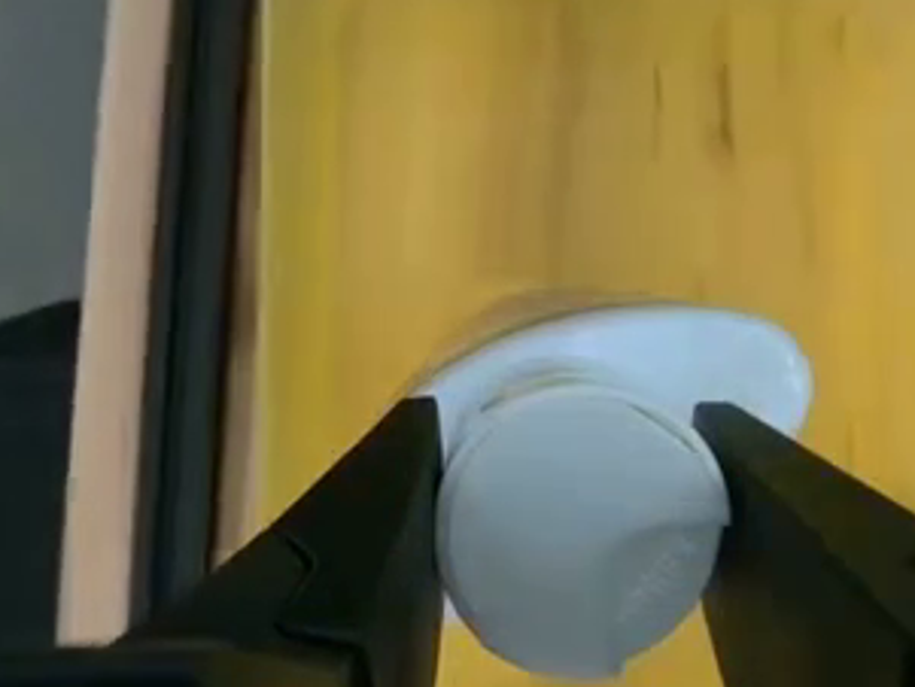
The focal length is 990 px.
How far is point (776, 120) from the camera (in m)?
0.304
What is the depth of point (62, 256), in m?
1.159
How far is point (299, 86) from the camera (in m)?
0.301
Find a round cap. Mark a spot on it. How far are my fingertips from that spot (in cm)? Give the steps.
Where the fingertips would meet: pixel (577, 452), depth ~ 11.0 cm
Round cap: pixel (573, 518), depth ~ 9.1 cm
Forward = object depth - fingertip depth = 9.1 - 11.0 = -1.9 cm
Right of the fingertips ~ -0.2 cm
Down from the fingertips ~ 0.3 cm
Straight-line distance = sqrt(forward**2 + right**2 + down**2) = sqrt((-1.9)**2 + (-0.2)**2 + 0.3**2) = 1.9 cm
